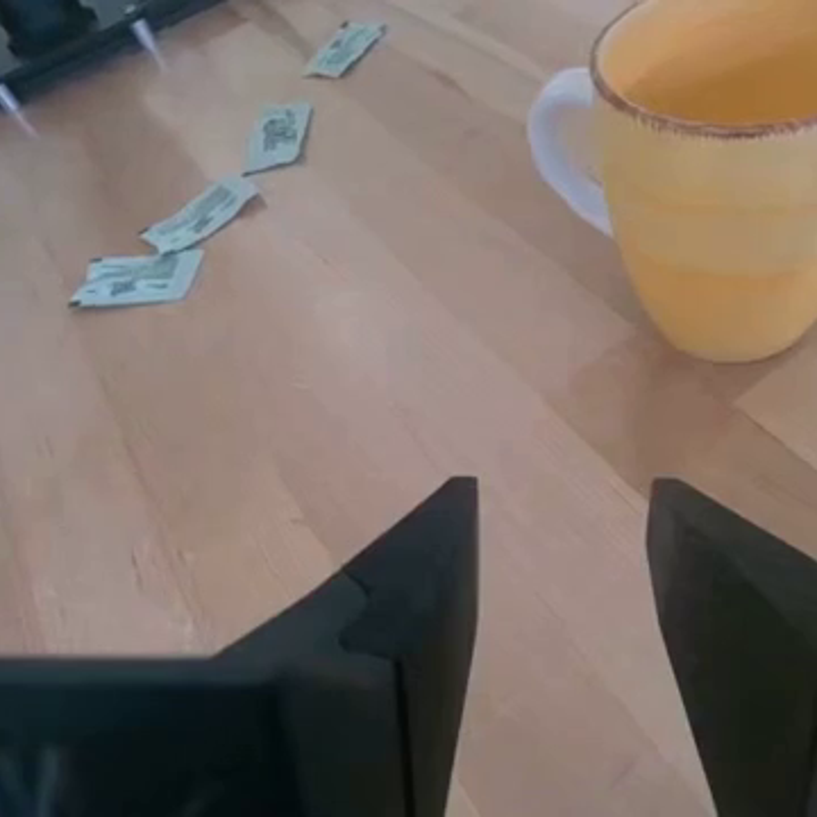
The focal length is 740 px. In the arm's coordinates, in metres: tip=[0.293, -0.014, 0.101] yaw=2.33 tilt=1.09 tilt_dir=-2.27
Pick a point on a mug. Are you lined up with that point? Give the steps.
Mug: pixel (745, 159)
Going straight down, the gripper lands at: (633, 755)
Error right in the picture: about 0.049 m
Error up in the picture: about 0.108 m
Picture right, in the arm's axes = (cos(yaw), sin(yaw)) = (cos(2.33), sin(2.33)) = (-0.688, 0.725)
Picture up, in the arm's axes = (-sin(yaw), cos(yaw)) = (-0.725, -0.688)
Move = error right * picture right + error up * picture up = 0.049 * (-0.688, 0.725) + 0.108 * (-0.725, -0.688) = (-0.112, -0.039) m
New position = tip + move = (0.293, -0.014) + (-0.112, -0.039) = (0.181, -0.053) m
Distance to move = sqrt((-0.112)^2 + (-0.039)^2) = 0.119 m
Lined up (within 0.02 m)? 0.119 >= 0.02, so no
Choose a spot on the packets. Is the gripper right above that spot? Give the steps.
Packets: pixel (139, 278)
Going straight down, the gripper lands at: (633, 755)
Error right in the picture: about -0.211 m
Error up in the picture: about 0.228 m
Picture right, in the arm's axes = (cos(yaw), sin(yaw)) = (cos(2.33), sin(2.33)) = (-0.688, 0.725)
Picture up, in the arm's axes = (-sin(yaw), cos(yaw)) = (-0.725, -0.688)
Move = error right * picture right + error up * picture up = -0.211 * (-0.688, 0.725) + 0.228 * (-0.725, -0.688) = (-0.020, -0.310) m
New position = tip + move = (0.293, -0.014) + (-0.020, -0.310) = (0.273, -0.324) m
Distance to move = sqrt((-0.020)^2 + (-0.310)^2) = 0.311 m
Lined up (within 0.02 m)? 0.311 >= 0.02, so no
